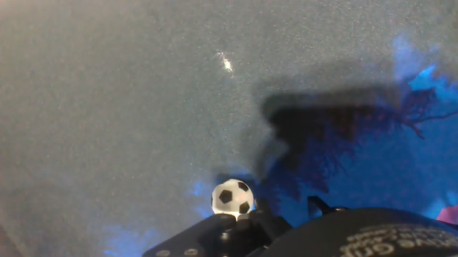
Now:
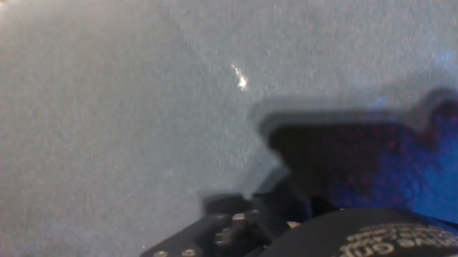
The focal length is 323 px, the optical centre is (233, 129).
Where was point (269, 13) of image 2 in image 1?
[235, 12]
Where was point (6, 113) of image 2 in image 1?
[8, 71]
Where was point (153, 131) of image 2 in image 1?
[130, 100]
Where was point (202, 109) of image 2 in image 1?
[172, 86]
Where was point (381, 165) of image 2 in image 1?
[312, 147]
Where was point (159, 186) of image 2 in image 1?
[131, 145]
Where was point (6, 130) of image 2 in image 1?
[7, 86]
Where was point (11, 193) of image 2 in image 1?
[8, 138]
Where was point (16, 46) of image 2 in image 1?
[20, 15]
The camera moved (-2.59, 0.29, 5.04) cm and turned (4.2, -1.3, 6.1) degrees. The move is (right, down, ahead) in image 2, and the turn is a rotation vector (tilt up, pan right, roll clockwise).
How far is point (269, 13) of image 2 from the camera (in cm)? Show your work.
In image 1: (235, 12)
Lens distortion: small
With the camera's turn undone = (235, 12) rotated by (-4.2, 1.3, -6.1) degrees = (231, 38)
Disparity in x = 231 - 269 = -38 px
Pixels from centre = 231 - 233 = -2 px
Depth = (focal length · move right - pixels from centre · move ahead) / disparity = (323 · (-2.59) - (-2) · 5.04) / (-38) = (-836.57 - (-10.08)) / (-38) = -826.49 / (-38) = 21.7 cm
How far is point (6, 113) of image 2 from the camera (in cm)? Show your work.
In image 1: (8, 71)
Lens distortion: small
With the camera's turn undone = (8, 71) rotated by (-4.2, 1.3, -6.1) degrees = (17, 119)
Disparity in x = 17 - 6 = 11 px
Pixels from centre = 17 - 233 = -216 px
Depth = (focal length · move right - pixels from centre · move ahead) / disparity = (323 · (-2.59) - (-216) · 5.04) / 11 = (-836.57 - (-1088.64)) / 11 = 252.07 / 11 = 22.9 cm
